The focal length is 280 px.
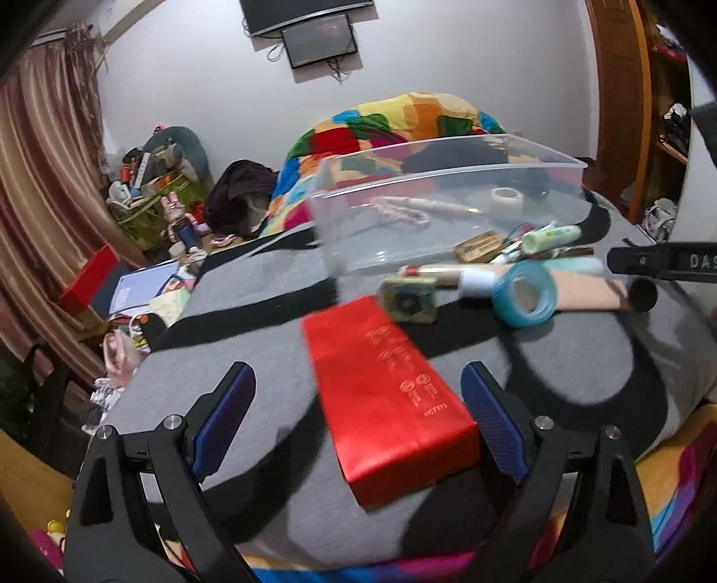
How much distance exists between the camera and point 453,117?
779 mm

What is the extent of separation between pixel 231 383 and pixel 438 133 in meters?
0.957

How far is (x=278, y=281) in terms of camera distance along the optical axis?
0.249 m

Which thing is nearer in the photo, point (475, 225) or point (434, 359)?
point (434, 359)

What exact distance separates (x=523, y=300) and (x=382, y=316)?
8.8cm

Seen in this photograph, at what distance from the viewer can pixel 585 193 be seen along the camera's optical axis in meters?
0.255

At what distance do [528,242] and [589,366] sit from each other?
9.6 cm

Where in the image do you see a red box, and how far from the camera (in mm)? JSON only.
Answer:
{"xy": [385, 398], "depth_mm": 104}

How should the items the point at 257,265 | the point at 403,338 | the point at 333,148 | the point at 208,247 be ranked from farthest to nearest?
the point at 208,247 → the point at 333,148 → the point at 257,265 → the point at 403,338

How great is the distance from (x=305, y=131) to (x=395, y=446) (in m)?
1.827

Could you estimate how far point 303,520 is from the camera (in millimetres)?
89

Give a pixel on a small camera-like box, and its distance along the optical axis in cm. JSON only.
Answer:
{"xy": [408, 301], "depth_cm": 17.1}

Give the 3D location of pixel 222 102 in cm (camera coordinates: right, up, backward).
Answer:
(-87.0, 119.8, -129.8)

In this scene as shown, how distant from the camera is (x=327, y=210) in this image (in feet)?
0.655

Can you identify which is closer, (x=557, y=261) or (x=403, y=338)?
(x=403, y=338)

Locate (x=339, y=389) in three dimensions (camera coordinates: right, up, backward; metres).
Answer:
(-0.008, -0.044, -0.115)

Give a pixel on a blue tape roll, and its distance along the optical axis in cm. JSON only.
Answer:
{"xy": [524, 291], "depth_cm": 14.7}

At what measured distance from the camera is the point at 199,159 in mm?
1424

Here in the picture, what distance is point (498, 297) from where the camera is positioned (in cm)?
14.7

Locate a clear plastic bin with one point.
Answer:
(341, 197)

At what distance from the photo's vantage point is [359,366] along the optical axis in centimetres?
12.5
